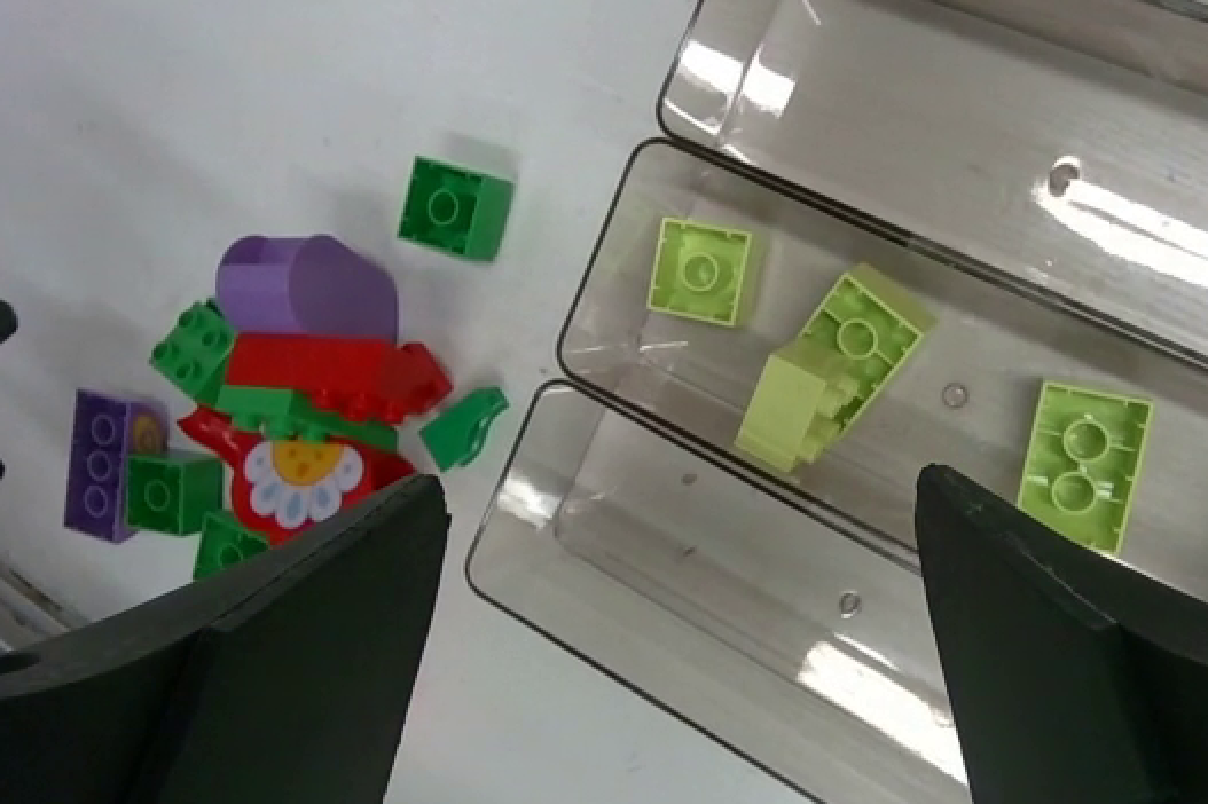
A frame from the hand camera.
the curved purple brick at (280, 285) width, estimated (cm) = 3
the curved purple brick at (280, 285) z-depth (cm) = 31
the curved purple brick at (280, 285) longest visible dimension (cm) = 6
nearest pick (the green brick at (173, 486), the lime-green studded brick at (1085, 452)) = lime-green studded brick
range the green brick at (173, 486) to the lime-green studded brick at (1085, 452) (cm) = 36
